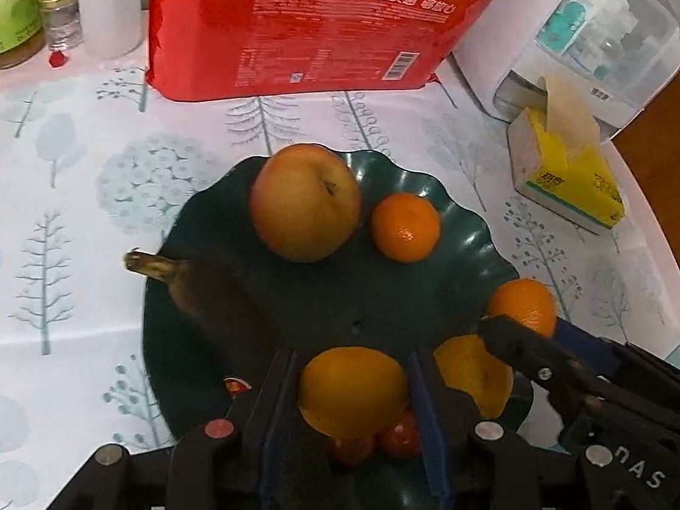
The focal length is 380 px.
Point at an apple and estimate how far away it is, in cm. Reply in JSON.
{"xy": [304, 209], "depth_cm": 18.5}
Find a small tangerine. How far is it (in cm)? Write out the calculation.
Pixel: (405, 226)
Endpoints: (370, 226), (442, 230)
Span in pixels = sqrt((442 - 370)^2 + (230 - 226)^2) = 72 px
Real span ≈ 4.7 cm
Distance from the camera = focal length * real span / span in pixels = 380 * 4.7 / 72 = 24.8 cm
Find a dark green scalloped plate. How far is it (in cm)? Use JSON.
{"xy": [442, 278], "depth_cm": 25.6}
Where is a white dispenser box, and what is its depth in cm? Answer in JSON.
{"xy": [594, 16], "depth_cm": 31.0}
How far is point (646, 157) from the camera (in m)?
1.301
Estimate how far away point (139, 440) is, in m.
0.159
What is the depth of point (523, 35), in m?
0.286
